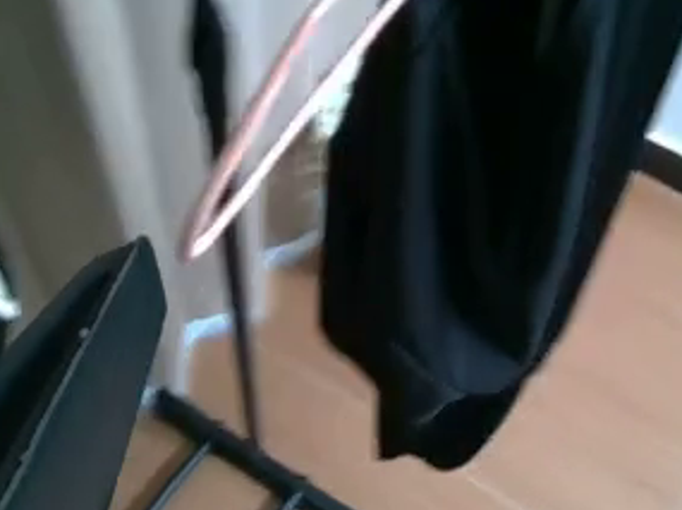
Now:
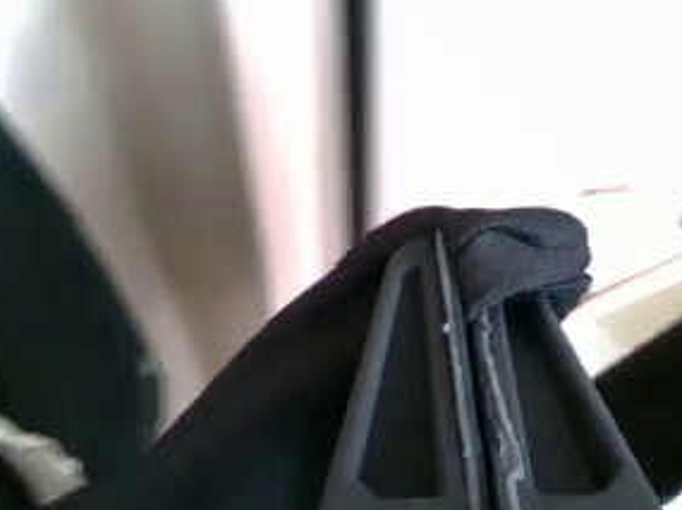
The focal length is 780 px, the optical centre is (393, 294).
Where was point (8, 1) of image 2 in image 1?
out of view
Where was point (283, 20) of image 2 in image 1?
out of view
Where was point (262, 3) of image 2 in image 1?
out of view
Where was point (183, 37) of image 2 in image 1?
out of view
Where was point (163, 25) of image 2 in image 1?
out of view
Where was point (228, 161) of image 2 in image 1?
out of view
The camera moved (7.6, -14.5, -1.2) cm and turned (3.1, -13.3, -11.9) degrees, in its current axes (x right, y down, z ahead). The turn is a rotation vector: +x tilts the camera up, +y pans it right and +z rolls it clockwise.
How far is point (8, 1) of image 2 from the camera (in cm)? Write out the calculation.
In image 1: out of view, so can't triangulate
Depth by eye: about 49.9 cm
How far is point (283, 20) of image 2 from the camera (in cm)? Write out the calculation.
In image 1: out of view, so can't triangulate
Depth by eye: about 61.3 cm
